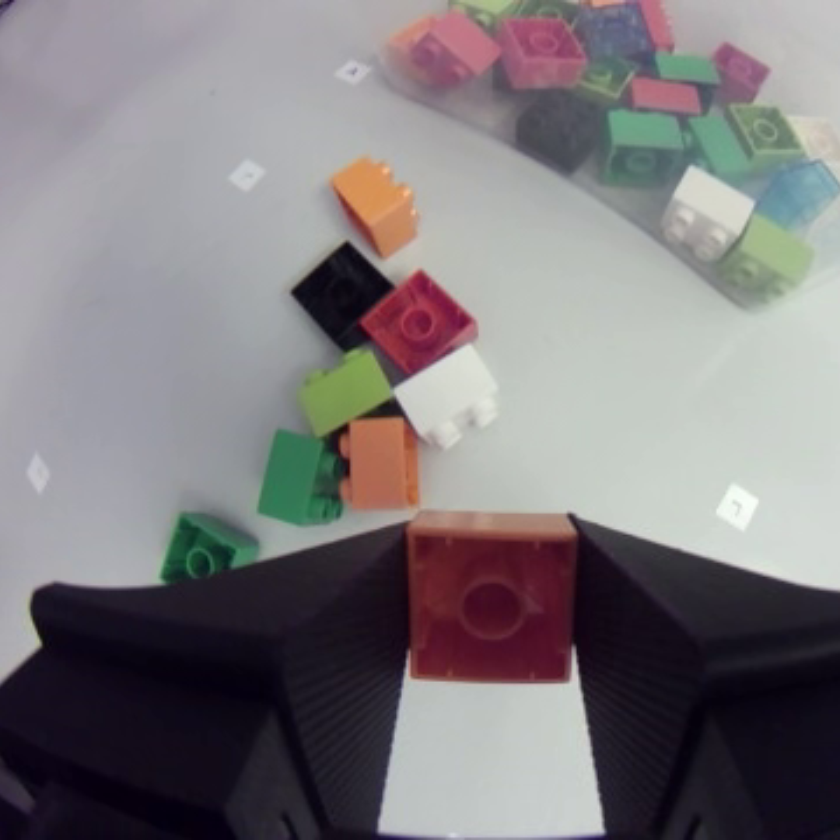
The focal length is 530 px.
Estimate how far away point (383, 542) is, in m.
0.08
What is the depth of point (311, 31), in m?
0.26
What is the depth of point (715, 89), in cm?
12.3
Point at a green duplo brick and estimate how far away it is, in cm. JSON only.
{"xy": [642, 136], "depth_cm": 16.5}
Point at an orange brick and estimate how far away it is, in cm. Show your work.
Position in the image: (376, 201)
Edge pixels: (353, 223), (401, 185)
Size in pixels = sqrt((401 - 353)^2 + (223 - 185)^2) = 61 px
True size: about 2.4 cm
Depth = focal length * true size / size in pixels = 530 * 2.4 / 61 = 20.9 cm
